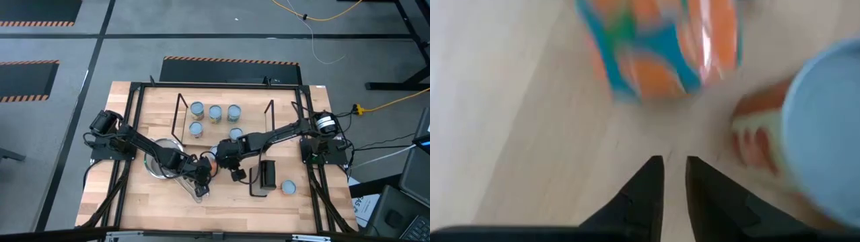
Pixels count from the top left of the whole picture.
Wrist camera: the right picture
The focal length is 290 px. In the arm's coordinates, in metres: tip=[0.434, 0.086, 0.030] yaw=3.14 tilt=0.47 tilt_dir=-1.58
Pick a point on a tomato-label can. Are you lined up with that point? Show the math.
Tomato-label can: at (855, 134)
Where the gripper would land: (667, 169)
Error right in the picture ≈ 0.067 m
Error up in the picture ≈ 0.014 m
Picture right, in the arm's axes = (cos(yaw), sin(yaw)) = (cos(3.14), sin(3.14)) = (-1.000, 0.002)
Picture up, in the arm's axes = (-sin(yaw), cos(yaw)) = (-0.002, -1.000)
Move = error right × picture right + error up × picture up = 0.067 × (-1.000, 0.002) + 0.014 × (-0.002, -1.000) = (-0.067, -0.014) m
Goal = tip + move = (0.434, 0.086) + (-0.067, -0.014) = (0.367, 0.072) m
Distance to move = √((-0.067)² + (-0.014)²) = 0.068 m
Lined up (within 0.02 m)? 0.068 ≥ 0.02, so no
